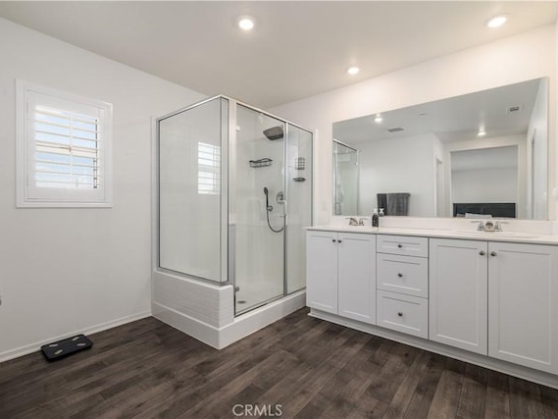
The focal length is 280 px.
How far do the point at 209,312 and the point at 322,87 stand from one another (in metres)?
2.69

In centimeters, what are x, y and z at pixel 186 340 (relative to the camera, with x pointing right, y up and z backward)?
(-79, -113, -235)

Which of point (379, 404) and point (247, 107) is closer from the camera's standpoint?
point (379, 404)

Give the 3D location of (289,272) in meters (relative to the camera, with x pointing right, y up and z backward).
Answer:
(0.12, -0.73, -3.22)

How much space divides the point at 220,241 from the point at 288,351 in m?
1.07

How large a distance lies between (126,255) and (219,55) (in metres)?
2.13

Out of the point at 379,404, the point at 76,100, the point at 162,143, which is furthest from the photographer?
the point at 162,143

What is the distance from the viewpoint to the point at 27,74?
6.94 ft

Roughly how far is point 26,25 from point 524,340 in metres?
4.19

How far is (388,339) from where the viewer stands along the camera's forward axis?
95.6 inches

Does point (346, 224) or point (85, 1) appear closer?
point (85, 1)

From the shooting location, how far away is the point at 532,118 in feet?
7.63

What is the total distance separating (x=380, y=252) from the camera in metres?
2.44

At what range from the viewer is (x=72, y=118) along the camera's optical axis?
7.66 feet

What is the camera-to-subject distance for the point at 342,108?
3219 millimetres

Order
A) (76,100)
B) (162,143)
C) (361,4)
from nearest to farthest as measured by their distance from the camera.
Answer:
(361,4)
(76,100)
(162,143)

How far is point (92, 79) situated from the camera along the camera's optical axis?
8.11 feet

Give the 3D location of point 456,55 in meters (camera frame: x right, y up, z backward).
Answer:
(1.57, 1.36, -2.51)

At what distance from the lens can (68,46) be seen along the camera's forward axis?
2319 mm

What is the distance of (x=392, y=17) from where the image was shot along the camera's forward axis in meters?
2.06

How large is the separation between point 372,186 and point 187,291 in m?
2.13

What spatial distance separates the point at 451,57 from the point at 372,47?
0.75 meters

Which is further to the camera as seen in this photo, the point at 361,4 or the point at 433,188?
the point at 433,188
